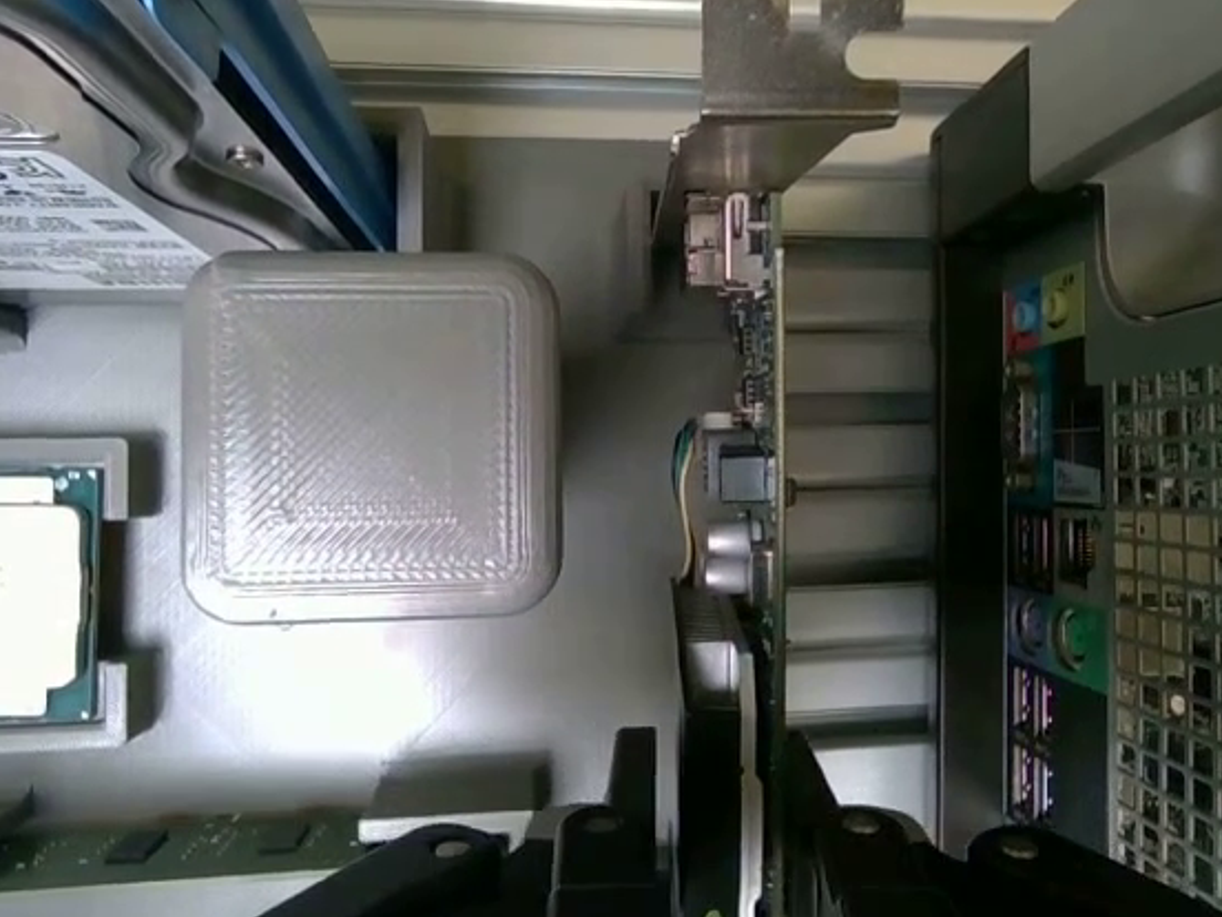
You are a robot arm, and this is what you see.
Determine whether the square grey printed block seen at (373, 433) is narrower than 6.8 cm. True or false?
true
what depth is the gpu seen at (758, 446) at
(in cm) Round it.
Depth: 13 cm.
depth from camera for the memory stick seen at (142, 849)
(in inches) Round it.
It's 7 in away.
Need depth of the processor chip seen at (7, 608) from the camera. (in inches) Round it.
Roughly 7 in.
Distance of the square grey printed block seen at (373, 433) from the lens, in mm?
Around 63 mm.
